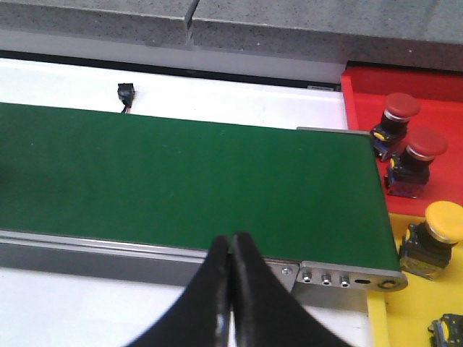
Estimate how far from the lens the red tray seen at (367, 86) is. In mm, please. around 518 millimetres
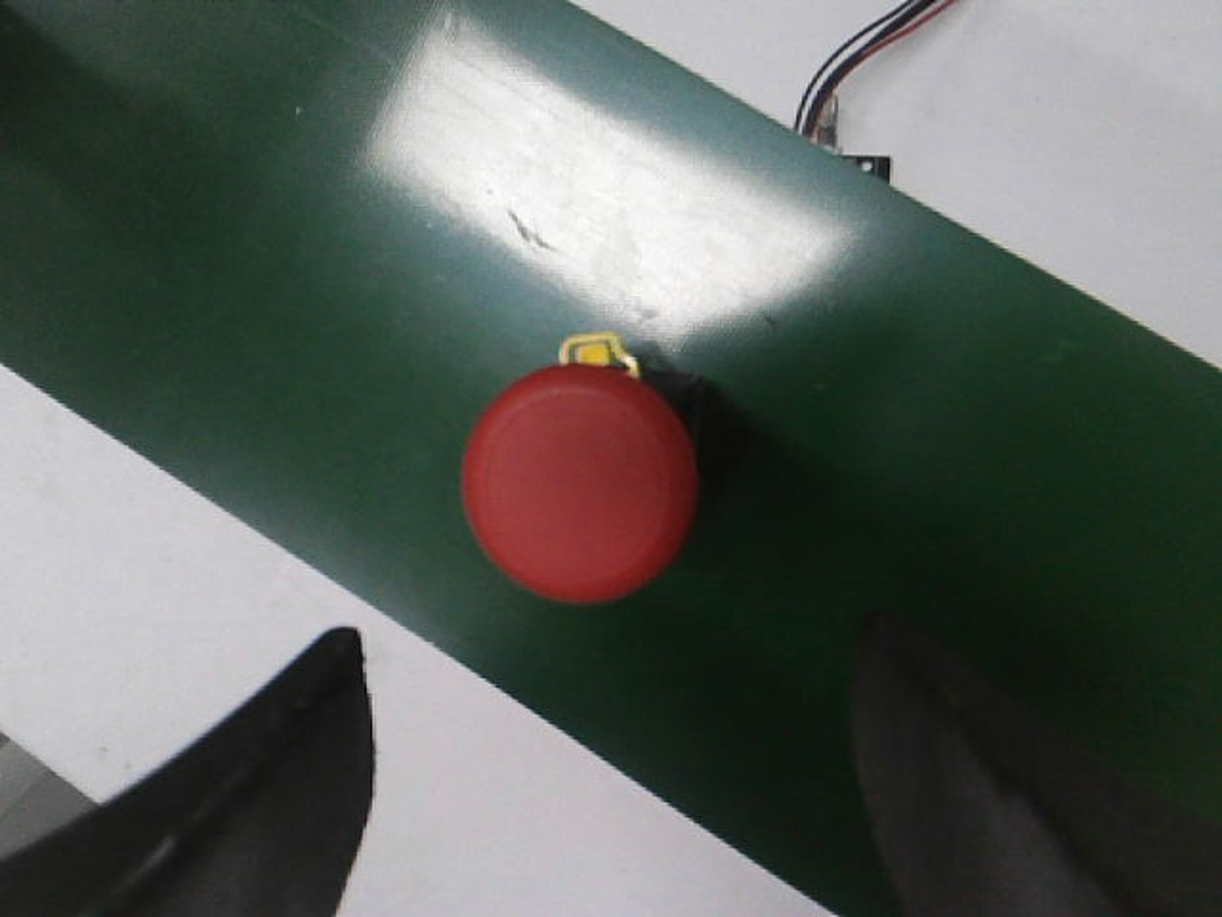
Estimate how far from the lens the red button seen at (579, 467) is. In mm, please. around 140 millimetres
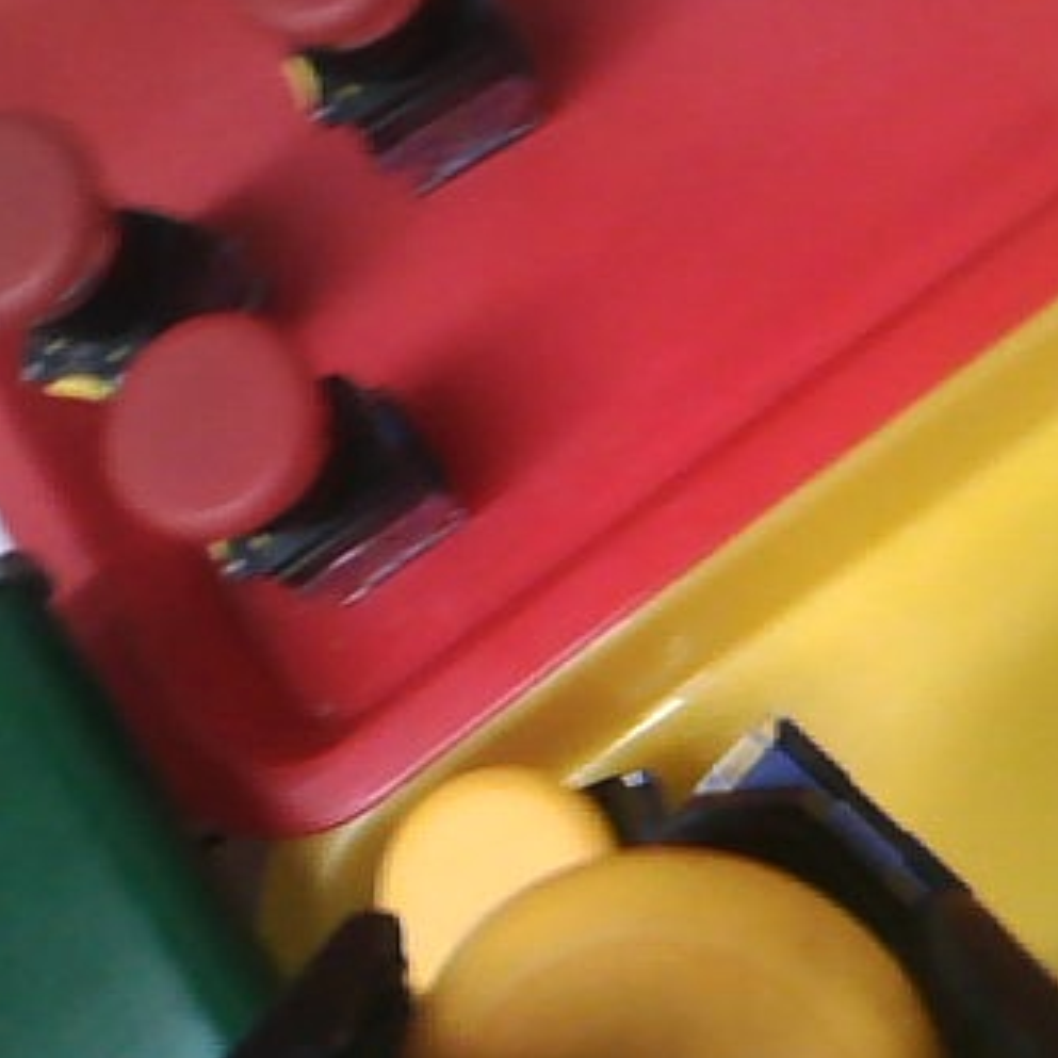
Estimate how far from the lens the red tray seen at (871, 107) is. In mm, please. around 329 millimetres
